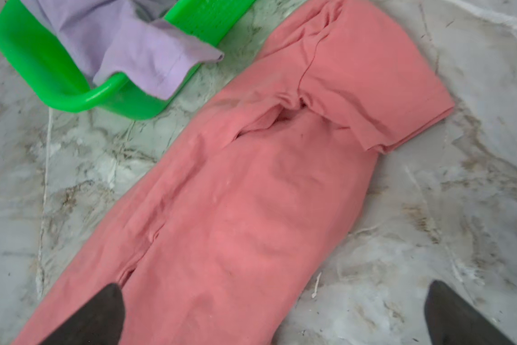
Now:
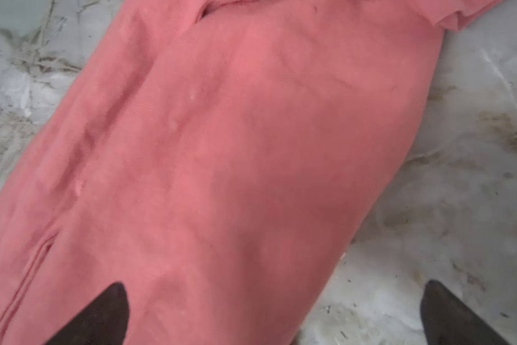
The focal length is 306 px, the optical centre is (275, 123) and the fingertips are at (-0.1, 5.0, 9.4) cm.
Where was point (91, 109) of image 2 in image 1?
[167, 186]
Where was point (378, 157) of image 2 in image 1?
[331, 225]
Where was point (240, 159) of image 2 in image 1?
[252, 222]
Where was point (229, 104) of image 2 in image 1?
[247, 189]
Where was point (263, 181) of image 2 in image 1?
[265, 236]
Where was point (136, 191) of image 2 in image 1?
[188, 239]
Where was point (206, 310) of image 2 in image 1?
[225, 313]
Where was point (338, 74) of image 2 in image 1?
[313, 175]
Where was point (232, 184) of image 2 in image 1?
[246, 237]
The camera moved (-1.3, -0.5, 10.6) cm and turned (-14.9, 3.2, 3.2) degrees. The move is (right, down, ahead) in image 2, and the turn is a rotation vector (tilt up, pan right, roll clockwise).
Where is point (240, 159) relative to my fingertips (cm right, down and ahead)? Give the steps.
Match in image 1: (252, 222)
Lens distortion: small, but non-square pixels can throw off triangulation
Depth: about 13.6 cm
Right of the camera = (x - centre x) * depth / focal length = (240 - 275) * 13.6 / 306 = -1.6 cm
Down from the camera = (y - centre y) * depth / focal length = (159 - 123) * 13.6 / 306 = 1.6 cm
Offset = (right, down, depth) - fingertips = (-1.6, 1.6, 13.6) - (-0.1, 5.0, 9.4) = (-1.5, -3.4, 4.2) cm
If I closed now, would that point be between the fingertips? no
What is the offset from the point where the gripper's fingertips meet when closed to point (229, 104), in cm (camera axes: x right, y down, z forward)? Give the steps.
Match in image 1: (247, 189)
Lens distortion: small
Corrected for the turn = (247, 189) rotated by (14.9, -3.2, -3.2) degrees = (232, 111)
Disparity in y = 111 - 104 = 7 px, too small to triangulate
Depth: about 14.1 cm
Right of the camera = (x - centre x) * depth / focal length = (229 - 275) * 14.1 / 306 = -2.1 cm
Down from the camera = (y - centre y) * depth / focal length = (104 - 123) * 14.1 / 306 = -0.9 cm
Offset = (right, down, depth) - fingertips = (-2.1, -0.9, 14.1) - (-0.1, 5.0, 9.4) = (-2.0, -5.9, 4.7) cm
If I closed now, would that point be between the fingertips? no
